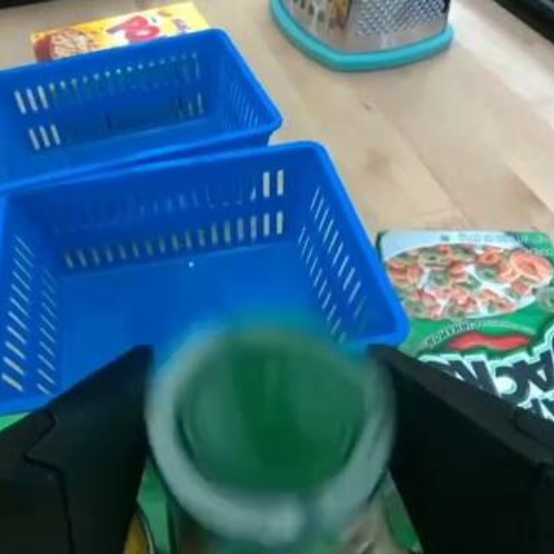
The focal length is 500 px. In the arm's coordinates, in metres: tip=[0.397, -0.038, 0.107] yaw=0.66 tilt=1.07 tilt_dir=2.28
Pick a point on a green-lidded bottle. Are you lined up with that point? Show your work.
Green-lidded bottle: pixel (271, 422)
Spot straight below the gripper: (262, 510)
Offset right in the picture ~ 0.001 m
Offset up in the picture ~ -0.020 m, ignoring height (the point only appears above the landing spot because of the viewpoint)
Picture right, in the arm's axes = (cos(yaw), sin(yaw)) = (cos(0.66), sin(0.66)) = (0.790, 0.613)
Picture up, in the arm's axes = (-sin(yaw), cos(yaw)) = (-0.613, 0.790)
Move = offset right * picture right + offset up * picture up = 0.001 * (0.790, 0.613) + (-0.020) * (-0.613, 0.790) = (0.013, -0.015) m
Target = tip + move = (0.397, -0.038) + (0.013, -0.015) = (0.410, -0.053) m
Distance to move = sqrt(0.013**2 + (-0.015)**2) = 0.01985 m
Lined up (within 0.02 m)? 0.01985 < 0.02, so yes
